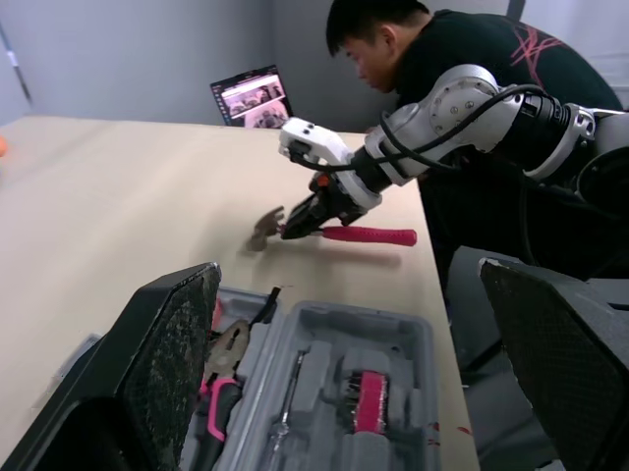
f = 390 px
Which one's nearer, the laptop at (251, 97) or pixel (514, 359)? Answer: pixel (514, 359)
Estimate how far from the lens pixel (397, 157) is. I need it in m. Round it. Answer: 0.33
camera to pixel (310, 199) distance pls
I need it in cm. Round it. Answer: 39
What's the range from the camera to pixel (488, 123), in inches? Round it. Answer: 12
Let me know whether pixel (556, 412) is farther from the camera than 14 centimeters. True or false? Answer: False
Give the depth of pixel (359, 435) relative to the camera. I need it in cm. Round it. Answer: 23
